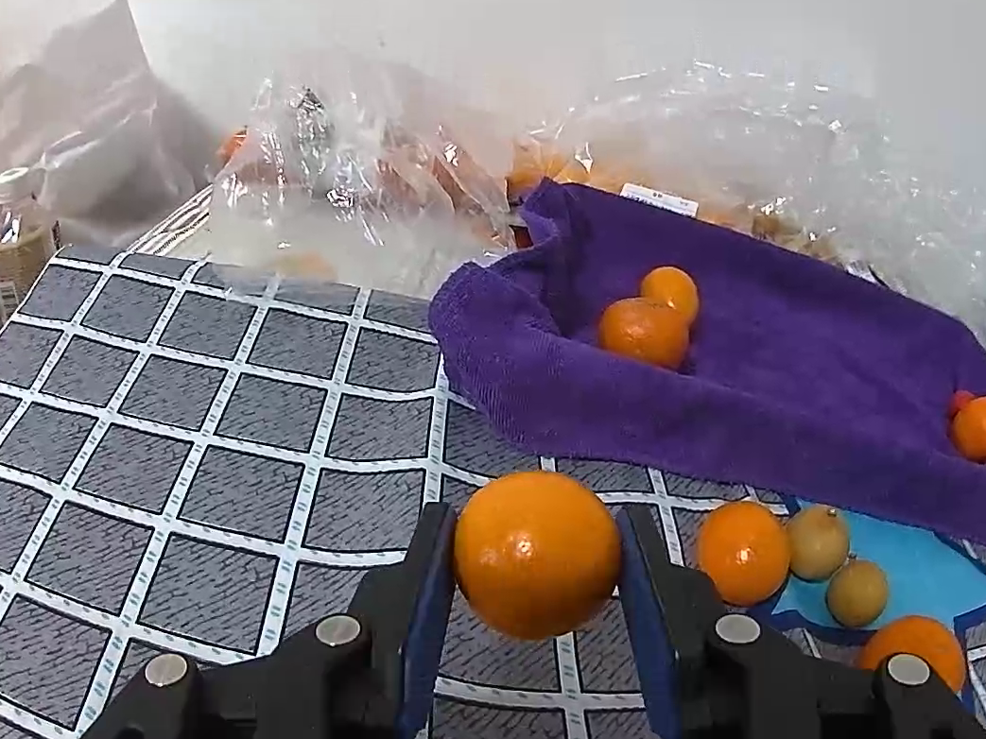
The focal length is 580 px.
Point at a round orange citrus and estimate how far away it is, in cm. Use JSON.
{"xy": [536, 541], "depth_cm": 10.1}
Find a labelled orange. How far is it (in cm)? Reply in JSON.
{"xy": [909, 634], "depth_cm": 14.4}
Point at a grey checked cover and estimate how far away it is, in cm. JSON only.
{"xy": [184, 459], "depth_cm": 17.1}
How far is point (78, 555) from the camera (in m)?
0.129
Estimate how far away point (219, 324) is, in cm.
22.3
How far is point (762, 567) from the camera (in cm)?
16.6
